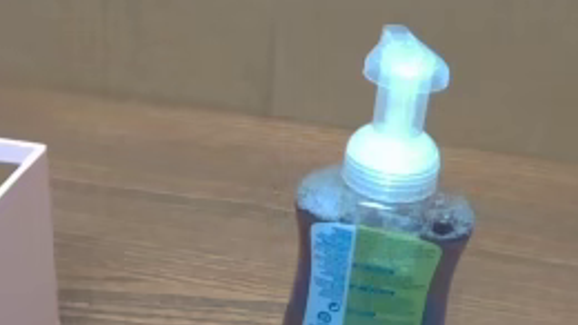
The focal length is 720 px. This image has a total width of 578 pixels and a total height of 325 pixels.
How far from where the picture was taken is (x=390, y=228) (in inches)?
12.28

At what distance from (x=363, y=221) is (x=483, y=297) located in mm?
154

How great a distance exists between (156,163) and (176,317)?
0.18 metres

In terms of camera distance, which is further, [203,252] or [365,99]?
[365,99]

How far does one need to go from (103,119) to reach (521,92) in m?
0.35

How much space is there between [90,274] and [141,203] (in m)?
0.09

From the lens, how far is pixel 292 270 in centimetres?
44.0

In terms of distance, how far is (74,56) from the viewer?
0.65 metres

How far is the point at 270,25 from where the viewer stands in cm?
60.4

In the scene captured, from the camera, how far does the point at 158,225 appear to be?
0.47 m

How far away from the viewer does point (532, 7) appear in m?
0.56

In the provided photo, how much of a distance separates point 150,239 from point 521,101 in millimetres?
330

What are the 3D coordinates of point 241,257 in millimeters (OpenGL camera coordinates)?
(-29, -58, -448)

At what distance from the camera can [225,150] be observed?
22.69 inches

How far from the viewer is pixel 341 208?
12.48 inches

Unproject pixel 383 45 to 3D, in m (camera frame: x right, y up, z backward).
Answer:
(0.041, 0.050, -0.306)

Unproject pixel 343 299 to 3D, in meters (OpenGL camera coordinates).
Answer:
(0.026, -0.063, -0.333)

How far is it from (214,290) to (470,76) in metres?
0.30

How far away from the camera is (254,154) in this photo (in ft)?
1.88
